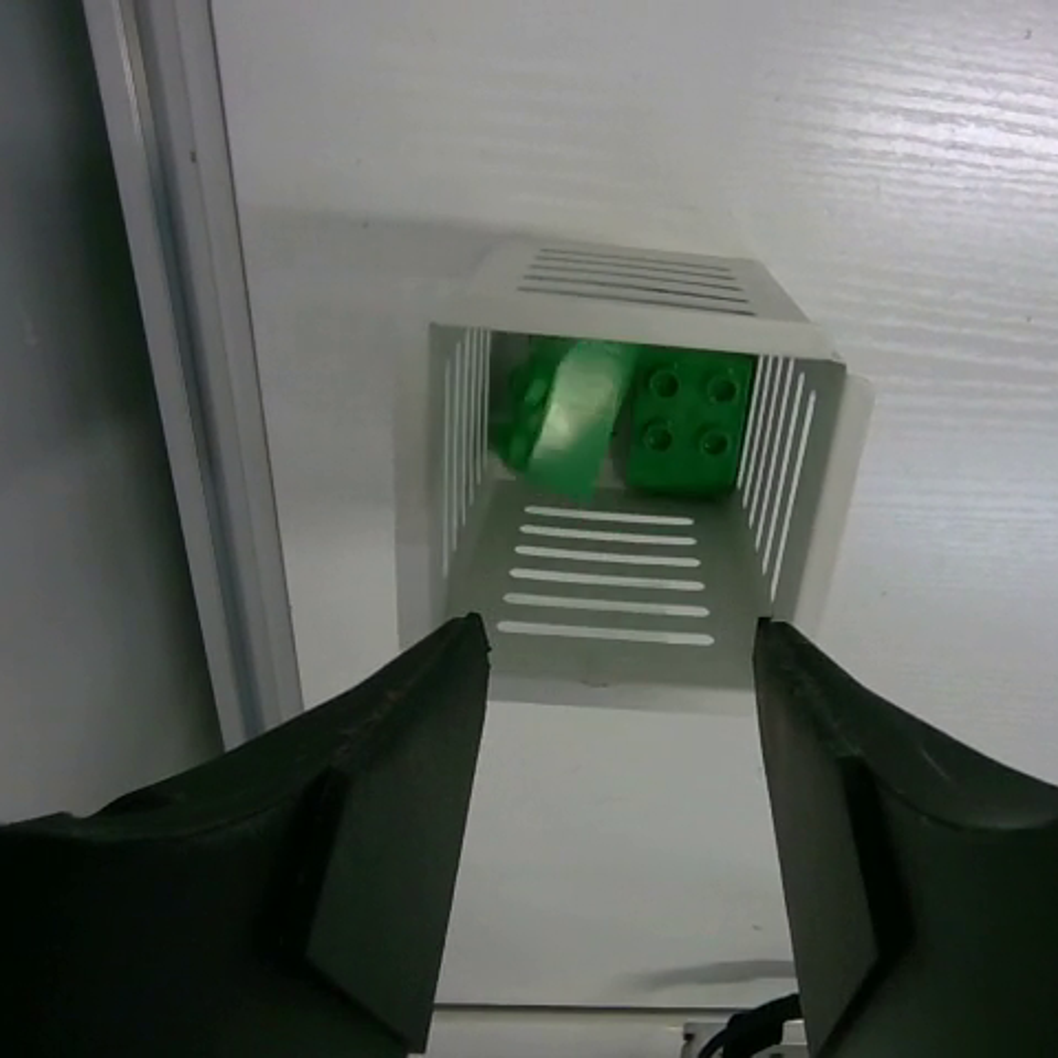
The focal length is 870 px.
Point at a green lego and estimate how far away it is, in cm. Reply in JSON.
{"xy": [571, 386], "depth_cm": 22.4}
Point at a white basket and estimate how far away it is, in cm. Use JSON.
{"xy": [627, 600], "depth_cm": 21.4}
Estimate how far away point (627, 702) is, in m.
0.183
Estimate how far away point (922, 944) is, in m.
0.062
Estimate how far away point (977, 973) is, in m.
0.057
